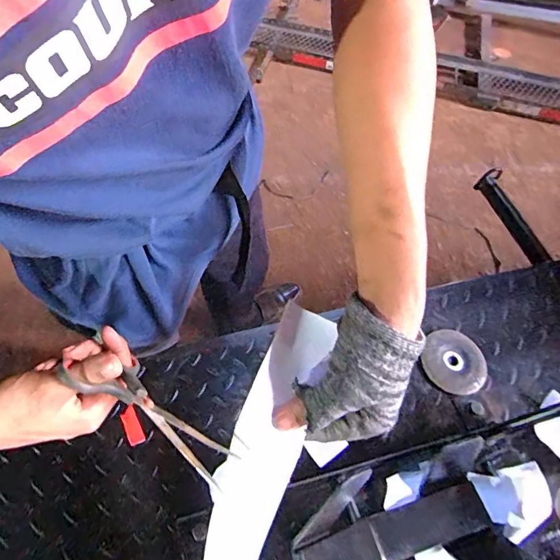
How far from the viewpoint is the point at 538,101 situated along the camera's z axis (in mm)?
1861

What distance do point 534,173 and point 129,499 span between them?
1776mm

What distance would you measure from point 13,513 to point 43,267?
0.38 m

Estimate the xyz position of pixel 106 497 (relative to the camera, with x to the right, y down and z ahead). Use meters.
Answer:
(-0.228, 0.271, 0.592)

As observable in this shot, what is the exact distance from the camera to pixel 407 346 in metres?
0.33

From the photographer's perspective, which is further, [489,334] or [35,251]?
[489,334]

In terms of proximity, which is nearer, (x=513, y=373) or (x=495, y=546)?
(x=495, y=546)

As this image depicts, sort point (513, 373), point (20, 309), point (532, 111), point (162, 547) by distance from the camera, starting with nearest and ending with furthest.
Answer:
point (162, 547), point (513, 373), point (20, 309), point (532, 111)

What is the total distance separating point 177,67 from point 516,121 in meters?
2.02

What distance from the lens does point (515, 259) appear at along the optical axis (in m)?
1.48

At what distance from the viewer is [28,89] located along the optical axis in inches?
6.86

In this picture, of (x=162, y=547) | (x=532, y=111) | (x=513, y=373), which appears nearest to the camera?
(x=162, y=547)

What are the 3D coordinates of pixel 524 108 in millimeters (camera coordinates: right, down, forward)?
(999, -729, 1833)

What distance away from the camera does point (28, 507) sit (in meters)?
0.58

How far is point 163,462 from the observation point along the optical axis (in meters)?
0.61

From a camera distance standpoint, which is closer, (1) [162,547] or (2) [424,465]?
(1) [162,547]

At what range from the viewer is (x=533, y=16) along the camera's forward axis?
7.403 feet

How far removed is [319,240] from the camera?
147.0 cm

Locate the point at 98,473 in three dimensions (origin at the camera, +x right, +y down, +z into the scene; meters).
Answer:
(-0.244, 0.247, 0.599)

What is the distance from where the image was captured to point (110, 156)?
26.5cm

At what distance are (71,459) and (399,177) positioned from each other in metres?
0.56

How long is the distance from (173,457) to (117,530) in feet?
0.33

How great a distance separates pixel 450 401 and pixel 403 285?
44.7 cm
